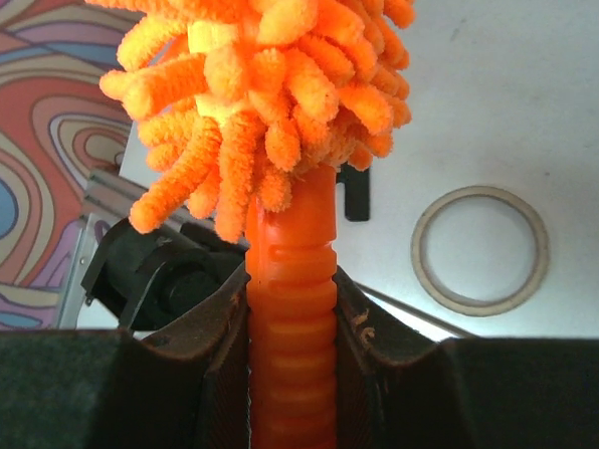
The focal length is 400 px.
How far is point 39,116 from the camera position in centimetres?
48.9

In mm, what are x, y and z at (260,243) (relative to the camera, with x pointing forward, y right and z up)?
(103, -10, -5)

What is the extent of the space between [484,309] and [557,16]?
21.1 cm

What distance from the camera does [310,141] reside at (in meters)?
0.086

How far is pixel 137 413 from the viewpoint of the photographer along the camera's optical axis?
4.2 cm

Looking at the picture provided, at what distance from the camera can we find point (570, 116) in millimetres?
266

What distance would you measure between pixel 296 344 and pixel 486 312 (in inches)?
8.86

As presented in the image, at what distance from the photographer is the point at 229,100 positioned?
82 millimetres

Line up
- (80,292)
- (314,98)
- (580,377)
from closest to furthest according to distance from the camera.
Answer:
1. (580,377)
2. (314,98)
3. (80,292)

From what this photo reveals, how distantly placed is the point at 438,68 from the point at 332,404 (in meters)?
0.292

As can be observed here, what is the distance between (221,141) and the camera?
88 mm

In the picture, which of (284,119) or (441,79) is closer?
(284,119)

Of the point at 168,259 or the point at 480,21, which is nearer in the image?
the point at 168,259

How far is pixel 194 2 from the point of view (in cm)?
7.9

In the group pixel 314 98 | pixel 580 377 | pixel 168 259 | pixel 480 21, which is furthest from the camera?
pixel 480 21

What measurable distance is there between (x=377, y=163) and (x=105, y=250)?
0.225 metres

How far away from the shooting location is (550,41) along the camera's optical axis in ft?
0.905

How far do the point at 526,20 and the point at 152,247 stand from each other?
31.3 cm

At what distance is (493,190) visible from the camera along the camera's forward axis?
11.13 inches

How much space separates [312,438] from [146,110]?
87 millimetres

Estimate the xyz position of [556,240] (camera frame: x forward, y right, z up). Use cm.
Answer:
(26.4, 17.2, -1.1)

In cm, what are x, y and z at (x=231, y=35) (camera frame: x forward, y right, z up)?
(8.4, -1.4, 4.0)
